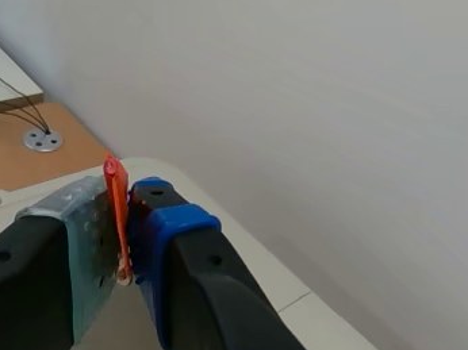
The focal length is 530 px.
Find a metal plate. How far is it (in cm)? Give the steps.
Pixel: (37, 141)
Edges: (23, 138), (62, 142)
Size in the image = sqrt((62 - 23)^2 + (142 - 138)^2) = 39 px
Physical size: about 7.3 cm
Depth = focal length * physical size / size in the image = 530 * 7.3 / 39 = 99.2 cm
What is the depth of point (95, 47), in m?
0.97
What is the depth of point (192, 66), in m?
0.79
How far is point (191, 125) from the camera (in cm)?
82.6
